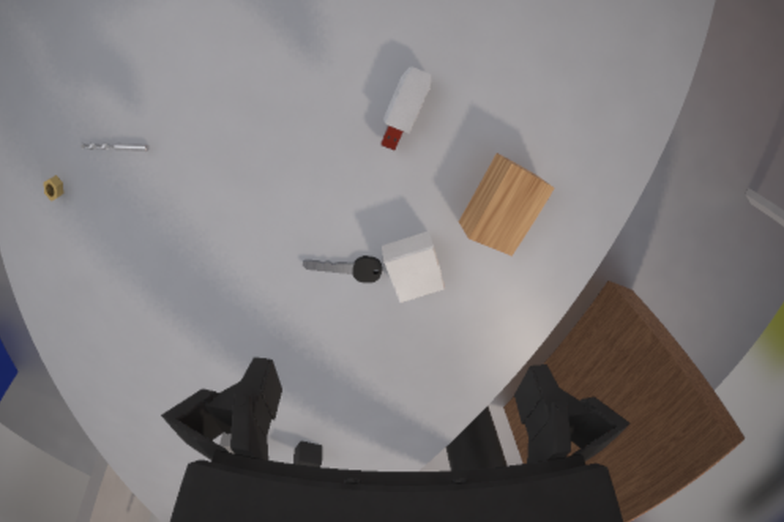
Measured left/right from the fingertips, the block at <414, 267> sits 0.9cm to the right.
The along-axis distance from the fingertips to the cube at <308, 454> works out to 6.4cm.
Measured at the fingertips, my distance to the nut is 27.8cm.
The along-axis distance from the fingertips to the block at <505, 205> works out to 8.5cm.
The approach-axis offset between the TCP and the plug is 9.1cm.
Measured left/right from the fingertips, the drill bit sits 17.3cm to the left.
